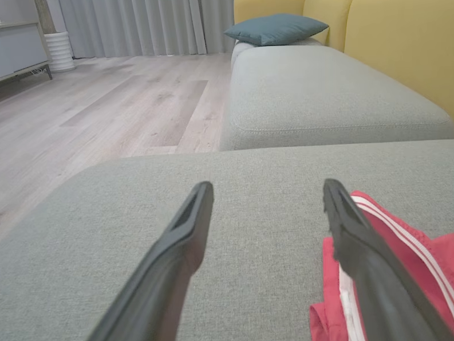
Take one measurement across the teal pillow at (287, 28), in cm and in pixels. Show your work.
Actual span ≈ 64.7 cm
Edge pixels: (225, 31), (327, 27)
Apparent span = √((327 − 225)² + (31 − 27)²) = 102 px
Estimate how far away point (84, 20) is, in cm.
326.9
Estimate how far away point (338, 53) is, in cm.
130.0
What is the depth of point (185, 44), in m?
3.485
